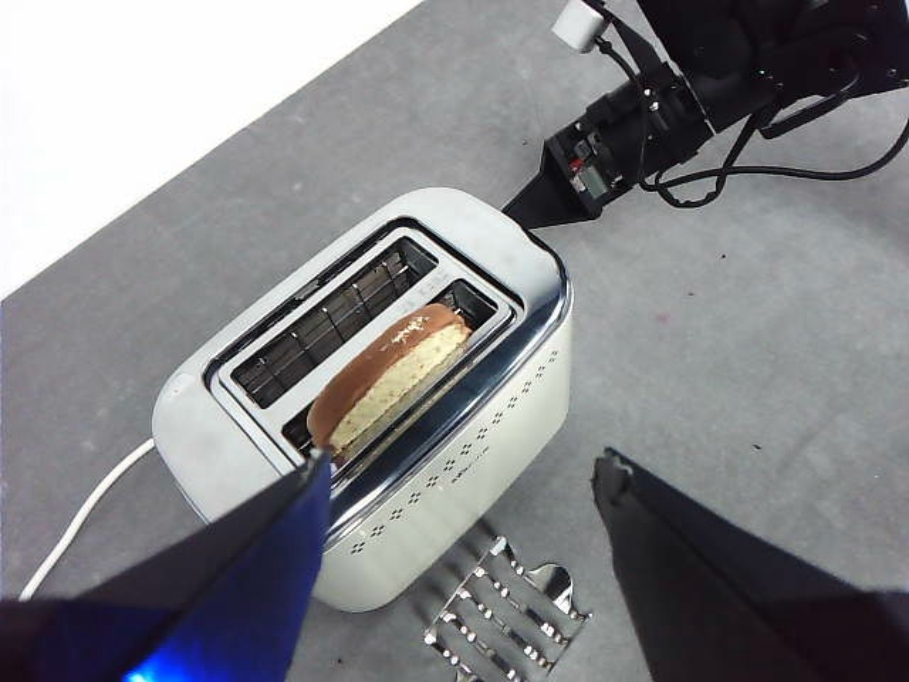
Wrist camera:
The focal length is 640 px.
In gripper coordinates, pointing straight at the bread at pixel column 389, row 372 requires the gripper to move down.
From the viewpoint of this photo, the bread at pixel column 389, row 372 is 32 centimetres away.
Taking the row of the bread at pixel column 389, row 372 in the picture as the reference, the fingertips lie below it.
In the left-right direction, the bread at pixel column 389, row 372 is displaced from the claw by 4 centimetres left.
